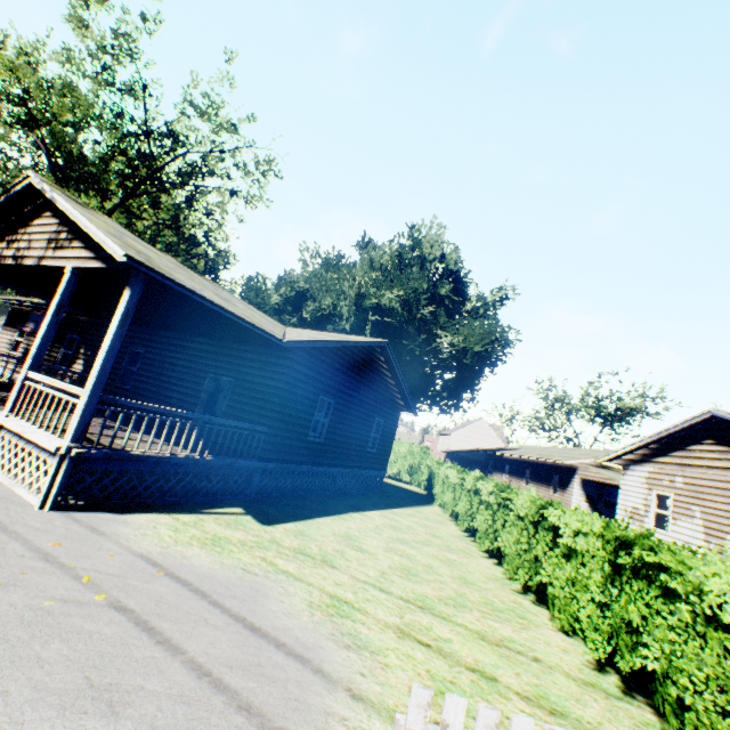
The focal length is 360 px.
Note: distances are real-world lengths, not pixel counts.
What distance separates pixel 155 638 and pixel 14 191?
1162 cm

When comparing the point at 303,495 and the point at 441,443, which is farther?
the point at 441,443

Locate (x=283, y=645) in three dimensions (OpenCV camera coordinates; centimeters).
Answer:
(-97, 332, 432)

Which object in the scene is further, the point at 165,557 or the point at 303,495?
the point at 303,495

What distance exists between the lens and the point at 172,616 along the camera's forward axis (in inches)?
169

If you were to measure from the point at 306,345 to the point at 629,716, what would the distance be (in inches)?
377

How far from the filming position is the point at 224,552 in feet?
21.2

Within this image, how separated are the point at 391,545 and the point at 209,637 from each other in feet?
20.9

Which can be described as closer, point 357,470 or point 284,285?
point 357,470

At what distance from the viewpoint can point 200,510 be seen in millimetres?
8391

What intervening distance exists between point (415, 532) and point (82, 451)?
9628 millimetres

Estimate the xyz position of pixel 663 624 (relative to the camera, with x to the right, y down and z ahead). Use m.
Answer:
(4.02, 3.50, 4.92)

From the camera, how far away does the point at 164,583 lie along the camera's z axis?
4.96 m

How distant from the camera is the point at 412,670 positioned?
14.8 ft

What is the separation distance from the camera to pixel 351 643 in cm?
473

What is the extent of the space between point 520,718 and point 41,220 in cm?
1329

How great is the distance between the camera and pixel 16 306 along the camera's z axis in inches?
802

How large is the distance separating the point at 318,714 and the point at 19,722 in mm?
2316

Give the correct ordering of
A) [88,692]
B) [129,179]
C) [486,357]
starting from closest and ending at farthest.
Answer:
[88,692], [129,179], [486,357]

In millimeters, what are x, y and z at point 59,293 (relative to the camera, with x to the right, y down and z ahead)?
(-6688, -1562, 8000)

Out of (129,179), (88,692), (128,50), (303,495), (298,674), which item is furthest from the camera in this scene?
(129,179)

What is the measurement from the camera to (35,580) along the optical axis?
14.1ft

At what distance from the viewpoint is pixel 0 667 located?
3025 millimetres
